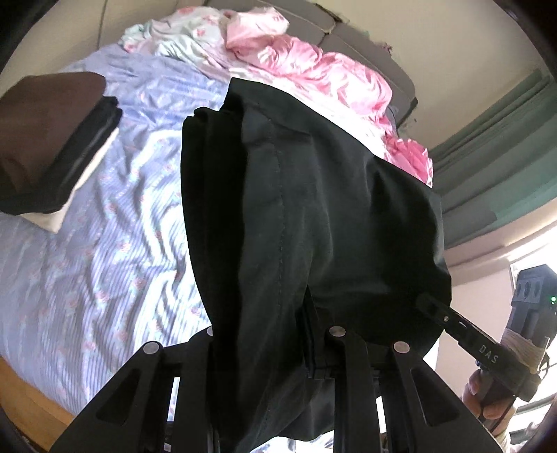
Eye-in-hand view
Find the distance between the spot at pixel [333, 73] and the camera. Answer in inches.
22.5 inches, roughly.
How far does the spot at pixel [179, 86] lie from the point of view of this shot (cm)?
Maybe 39.9 centimetres.
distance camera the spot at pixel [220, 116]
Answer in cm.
Estimated at 10.4 centimetres.
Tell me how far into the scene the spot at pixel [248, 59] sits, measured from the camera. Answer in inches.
20.1 inches from the camera.
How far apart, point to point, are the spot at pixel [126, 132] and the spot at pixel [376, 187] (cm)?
About 45.9 centimetres, straight-line.
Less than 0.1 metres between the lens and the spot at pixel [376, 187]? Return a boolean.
false
